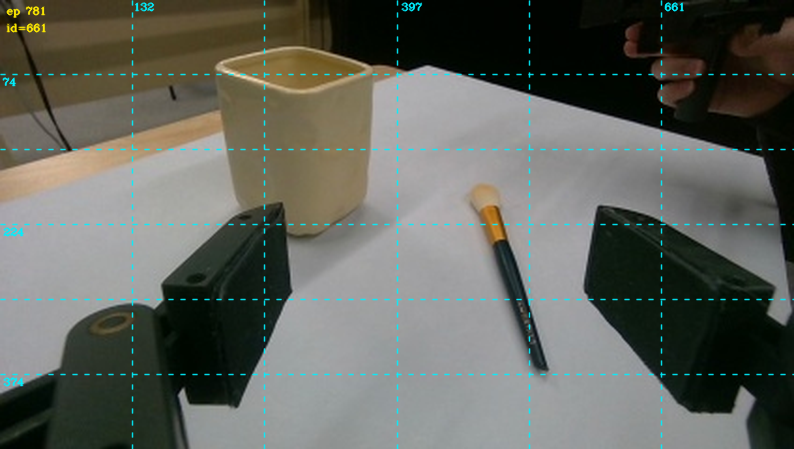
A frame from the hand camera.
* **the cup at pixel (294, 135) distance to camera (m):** 0.244
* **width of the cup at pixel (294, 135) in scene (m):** 0.098
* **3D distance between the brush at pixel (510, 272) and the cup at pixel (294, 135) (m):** 0.164
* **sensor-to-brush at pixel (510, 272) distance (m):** 0.273
